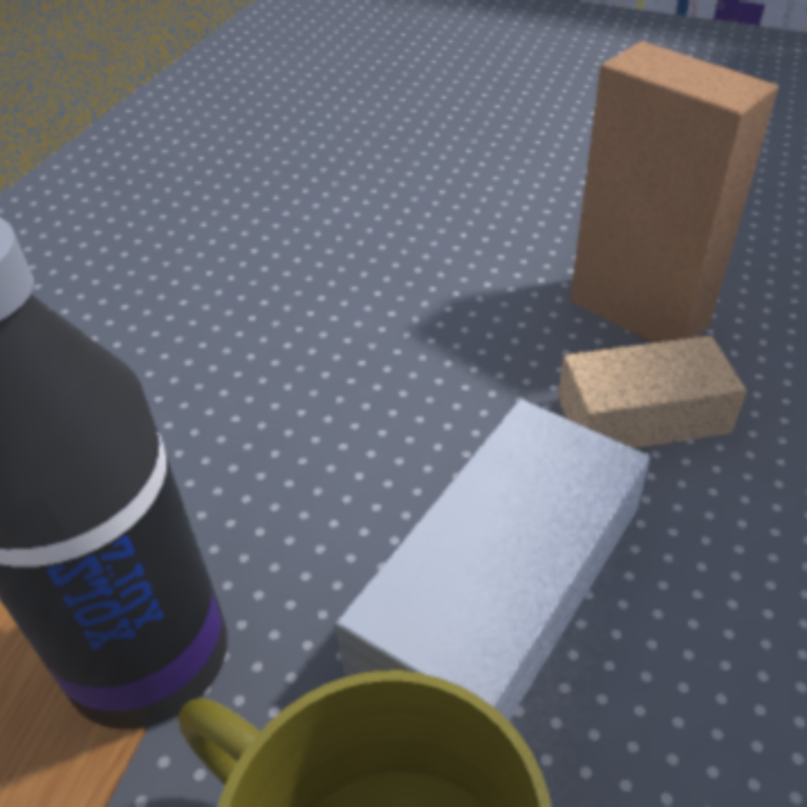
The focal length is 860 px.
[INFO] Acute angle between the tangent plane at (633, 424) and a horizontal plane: 90 degrees
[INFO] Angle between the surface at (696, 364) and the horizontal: 0 degrees
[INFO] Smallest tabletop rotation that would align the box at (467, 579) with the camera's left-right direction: 55 degrees
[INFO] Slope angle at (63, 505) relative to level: 90 degrees
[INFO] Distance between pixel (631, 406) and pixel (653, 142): 12.2 cm
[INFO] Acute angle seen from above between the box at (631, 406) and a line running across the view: 9 degrees
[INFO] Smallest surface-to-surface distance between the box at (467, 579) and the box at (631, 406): 1.5 cm
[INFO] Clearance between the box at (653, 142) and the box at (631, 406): 1.8 cm
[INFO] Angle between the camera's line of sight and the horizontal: 45 degrees
